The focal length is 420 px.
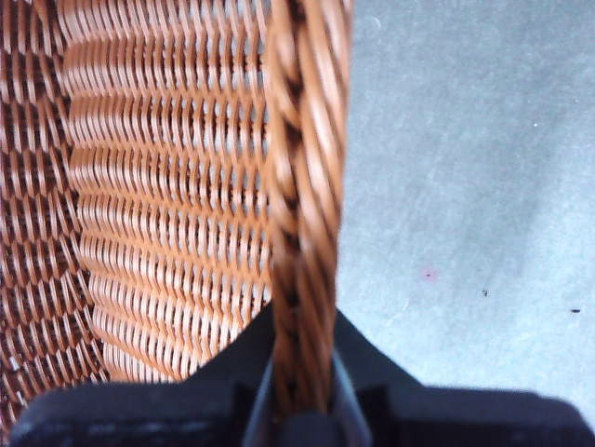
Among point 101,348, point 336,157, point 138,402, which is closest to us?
point 138,402

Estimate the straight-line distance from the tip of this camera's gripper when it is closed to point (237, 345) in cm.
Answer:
4.3

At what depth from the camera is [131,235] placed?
0.211 meters

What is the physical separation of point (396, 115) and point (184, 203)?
0.561 feet

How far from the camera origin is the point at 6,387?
214 millimetres

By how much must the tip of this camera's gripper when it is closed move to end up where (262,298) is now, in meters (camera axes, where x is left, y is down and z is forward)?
(0.017, 0.005, 0.036)

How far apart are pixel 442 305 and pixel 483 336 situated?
33 mm

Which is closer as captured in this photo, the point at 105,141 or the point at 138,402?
the point at 138,402

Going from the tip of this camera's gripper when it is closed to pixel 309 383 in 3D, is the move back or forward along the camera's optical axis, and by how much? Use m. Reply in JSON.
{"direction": "back", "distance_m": 0.041}

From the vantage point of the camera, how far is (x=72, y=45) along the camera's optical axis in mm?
214

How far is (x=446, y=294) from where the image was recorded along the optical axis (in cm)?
29.3

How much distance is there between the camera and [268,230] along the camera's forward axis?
165mm

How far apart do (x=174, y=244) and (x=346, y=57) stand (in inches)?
5.58

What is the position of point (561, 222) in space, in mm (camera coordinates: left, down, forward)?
(-164, 0, 268)

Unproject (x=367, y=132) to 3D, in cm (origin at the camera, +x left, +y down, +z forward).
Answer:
(-4.5, -6.4, 30.0)

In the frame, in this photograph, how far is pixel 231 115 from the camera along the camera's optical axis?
169 millimetres

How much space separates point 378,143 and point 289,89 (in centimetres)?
22.4

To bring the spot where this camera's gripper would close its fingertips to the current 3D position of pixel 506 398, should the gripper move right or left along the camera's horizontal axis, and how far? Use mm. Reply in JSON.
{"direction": "right", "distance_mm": 28}

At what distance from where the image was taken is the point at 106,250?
22.3cm

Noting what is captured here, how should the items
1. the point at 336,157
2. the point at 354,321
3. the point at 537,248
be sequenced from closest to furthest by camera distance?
the point at 336,157
the point at 537,248
the point at 354,321

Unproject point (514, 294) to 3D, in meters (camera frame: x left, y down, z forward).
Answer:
(-0.139, 0.048, 0.280)

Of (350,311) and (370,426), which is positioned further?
(350,311)

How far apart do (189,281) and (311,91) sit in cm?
13.6

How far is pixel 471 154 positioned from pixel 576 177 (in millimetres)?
64

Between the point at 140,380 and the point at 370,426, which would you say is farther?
the point at 140,380

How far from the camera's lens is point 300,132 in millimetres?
85

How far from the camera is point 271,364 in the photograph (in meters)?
0.087
